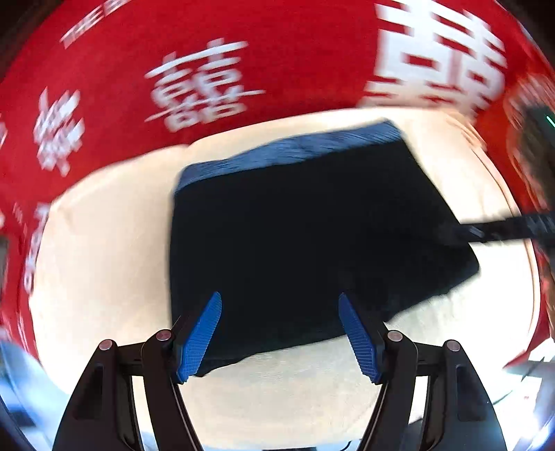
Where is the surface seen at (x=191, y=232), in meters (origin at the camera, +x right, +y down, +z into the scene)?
(-0.079, -0.003, 0.182)

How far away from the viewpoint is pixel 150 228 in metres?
0.285

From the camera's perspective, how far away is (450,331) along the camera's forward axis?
0.566 ft

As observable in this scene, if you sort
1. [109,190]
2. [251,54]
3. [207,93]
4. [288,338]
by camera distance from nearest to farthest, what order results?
[288,338] < [251,54] < [207,93] < [109,190]

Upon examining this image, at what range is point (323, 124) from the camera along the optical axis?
0.302 metres

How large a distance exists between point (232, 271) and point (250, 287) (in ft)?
0.066

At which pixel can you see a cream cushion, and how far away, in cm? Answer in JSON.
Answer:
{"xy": [103, 263], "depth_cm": 26.5}

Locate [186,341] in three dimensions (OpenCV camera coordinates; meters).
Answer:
(-0.035, 0.040, 0.069)

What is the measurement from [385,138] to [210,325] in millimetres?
229

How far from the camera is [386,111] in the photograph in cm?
30.2

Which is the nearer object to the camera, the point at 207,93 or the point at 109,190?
the point at 207,93

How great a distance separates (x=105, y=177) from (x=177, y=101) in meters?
0.237

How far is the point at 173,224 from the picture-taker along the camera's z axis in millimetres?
190

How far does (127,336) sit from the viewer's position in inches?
8.73

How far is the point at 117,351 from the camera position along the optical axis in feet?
0.188

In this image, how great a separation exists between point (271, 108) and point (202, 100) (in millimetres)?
112

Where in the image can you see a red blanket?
[242,37]

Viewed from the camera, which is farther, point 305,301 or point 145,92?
point 145,92

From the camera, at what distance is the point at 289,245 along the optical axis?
0.166 meters

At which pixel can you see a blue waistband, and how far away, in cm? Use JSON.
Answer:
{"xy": [291, 148], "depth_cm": 20.5}
